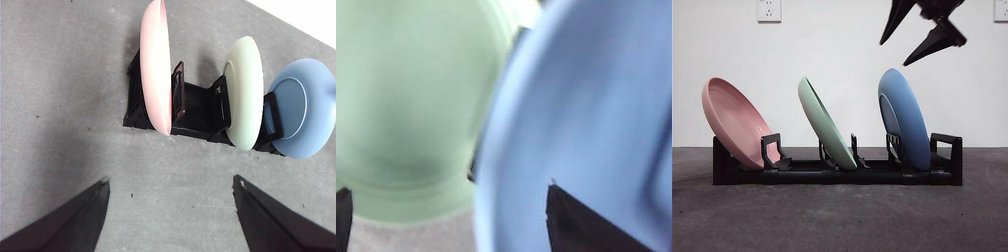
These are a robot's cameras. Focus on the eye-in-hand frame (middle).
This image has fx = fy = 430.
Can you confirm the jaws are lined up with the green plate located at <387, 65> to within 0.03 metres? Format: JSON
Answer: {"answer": false}
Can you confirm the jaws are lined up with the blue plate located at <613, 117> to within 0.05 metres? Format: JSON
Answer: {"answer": false}
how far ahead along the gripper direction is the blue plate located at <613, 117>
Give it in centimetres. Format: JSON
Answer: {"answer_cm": 9.8}
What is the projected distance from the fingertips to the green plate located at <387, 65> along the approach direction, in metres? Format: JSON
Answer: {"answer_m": 0.177}
